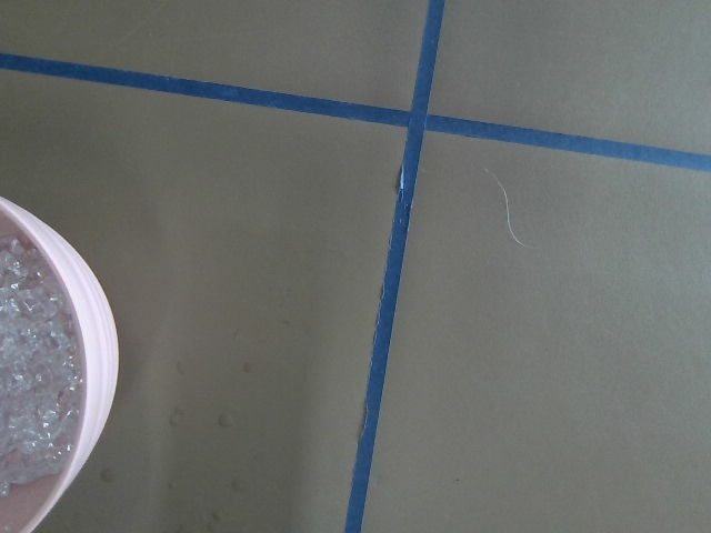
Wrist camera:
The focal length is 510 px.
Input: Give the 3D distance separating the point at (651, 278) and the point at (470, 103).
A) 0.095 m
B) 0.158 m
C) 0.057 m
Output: B)
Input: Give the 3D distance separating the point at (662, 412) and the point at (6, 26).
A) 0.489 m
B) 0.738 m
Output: A)
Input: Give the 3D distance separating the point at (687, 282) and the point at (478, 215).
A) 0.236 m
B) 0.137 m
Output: B)
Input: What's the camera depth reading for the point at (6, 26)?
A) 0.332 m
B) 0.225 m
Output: A)
